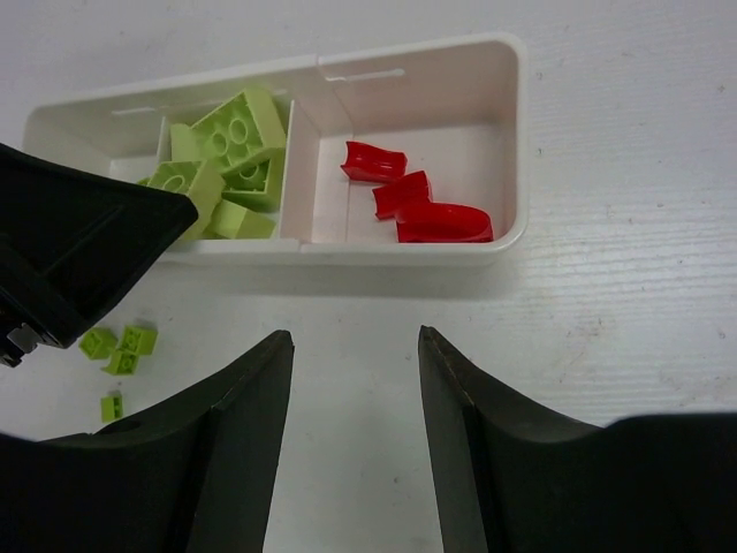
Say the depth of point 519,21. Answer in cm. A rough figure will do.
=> 25 centimetres.
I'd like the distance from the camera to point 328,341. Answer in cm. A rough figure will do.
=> 26 centimetres.
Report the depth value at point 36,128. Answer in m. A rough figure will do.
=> 0.28 metres.
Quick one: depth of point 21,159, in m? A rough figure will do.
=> 0.15 metres.
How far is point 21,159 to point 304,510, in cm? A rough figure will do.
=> 21 centimetres.
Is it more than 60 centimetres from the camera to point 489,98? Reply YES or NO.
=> NO.
